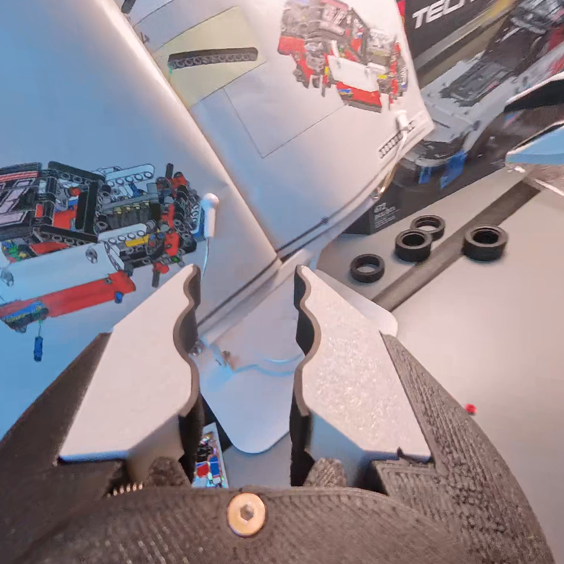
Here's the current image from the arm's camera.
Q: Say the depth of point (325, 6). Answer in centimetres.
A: about 24.2 centimetres
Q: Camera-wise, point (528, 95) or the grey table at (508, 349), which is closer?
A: point (528, 95)
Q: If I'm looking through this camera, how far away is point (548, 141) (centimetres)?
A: about 18.0 centimetres
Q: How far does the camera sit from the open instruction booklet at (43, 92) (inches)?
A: about 5.8 inches
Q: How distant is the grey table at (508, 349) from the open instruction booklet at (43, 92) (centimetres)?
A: about 40.9 centimetres
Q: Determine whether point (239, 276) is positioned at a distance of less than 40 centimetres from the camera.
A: yes
